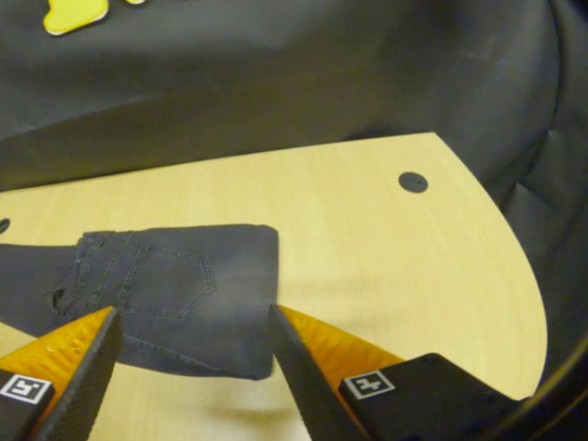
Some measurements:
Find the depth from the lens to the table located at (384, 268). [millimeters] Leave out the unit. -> 388
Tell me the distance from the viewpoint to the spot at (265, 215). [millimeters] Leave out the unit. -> 457
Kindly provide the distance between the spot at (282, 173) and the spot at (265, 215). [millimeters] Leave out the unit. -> 107
